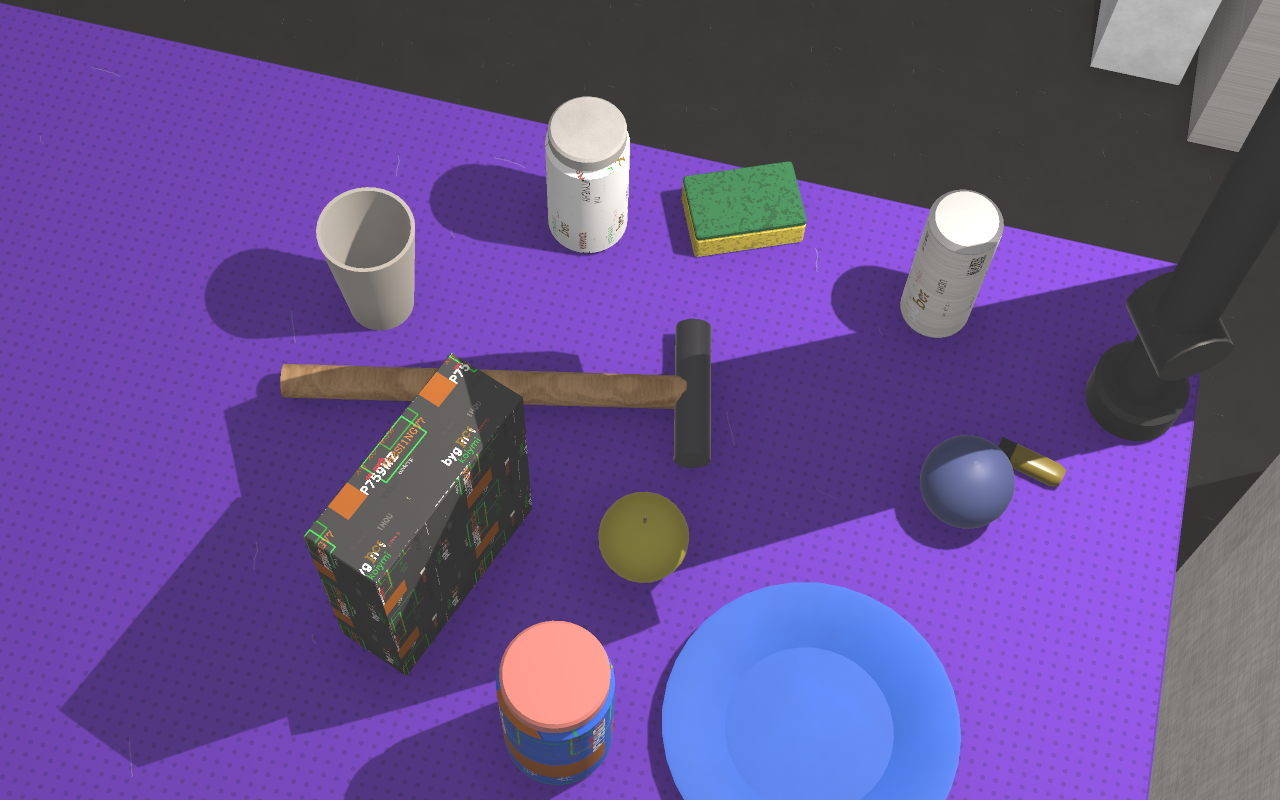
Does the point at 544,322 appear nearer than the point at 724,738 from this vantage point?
No

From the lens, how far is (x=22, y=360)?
1.322m

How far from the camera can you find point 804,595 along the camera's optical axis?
1242 mm

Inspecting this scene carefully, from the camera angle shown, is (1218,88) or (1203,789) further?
(1218,88)

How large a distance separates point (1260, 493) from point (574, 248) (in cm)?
73.3

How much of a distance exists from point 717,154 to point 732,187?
114.0 cm

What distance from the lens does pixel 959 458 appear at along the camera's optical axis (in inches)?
48.66

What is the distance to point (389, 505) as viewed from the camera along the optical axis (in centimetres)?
107.6

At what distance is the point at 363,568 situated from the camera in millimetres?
1058

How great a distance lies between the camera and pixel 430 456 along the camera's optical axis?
1.091 m

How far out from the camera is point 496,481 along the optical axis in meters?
1.160

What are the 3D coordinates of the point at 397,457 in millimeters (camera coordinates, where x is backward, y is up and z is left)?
(-1090, -35, 149)

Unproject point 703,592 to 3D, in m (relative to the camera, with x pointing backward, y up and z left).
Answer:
(-1.257, -0.137, -0.045)

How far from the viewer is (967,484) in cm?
122.9

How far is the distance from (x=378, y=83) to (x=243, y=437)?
1.322 meters

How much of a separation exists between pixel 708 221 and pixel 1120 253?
1.072ft

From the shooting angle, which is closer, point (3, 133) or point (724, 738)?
point (724, 738)
